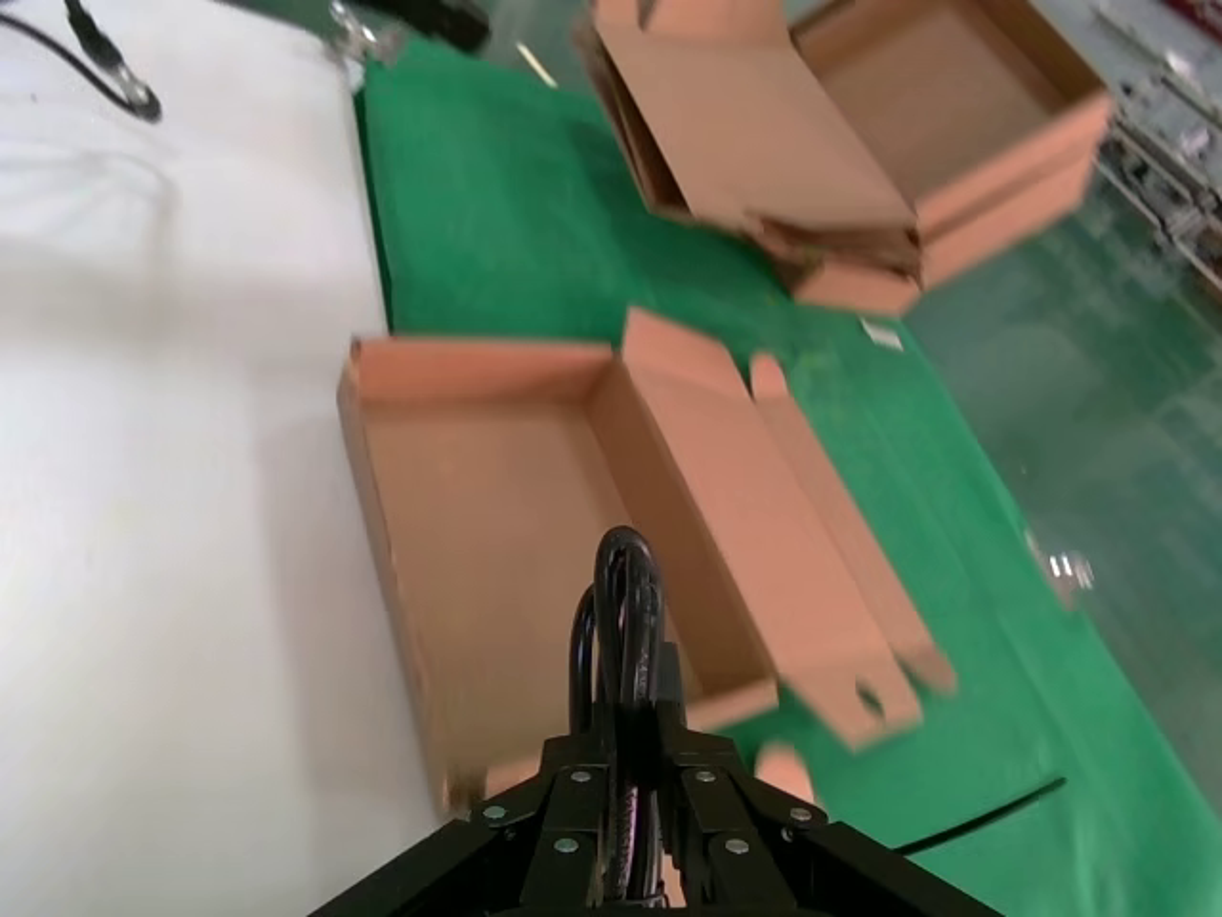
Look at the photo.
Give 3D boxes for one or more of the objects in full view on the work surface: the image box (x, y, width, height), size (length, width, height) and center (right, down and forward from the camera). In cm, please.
1. open cardboard box: [340, 309, 613, 501], [38.4, 31.1, 5.6], [4.0, 4.2, 47.8] cm

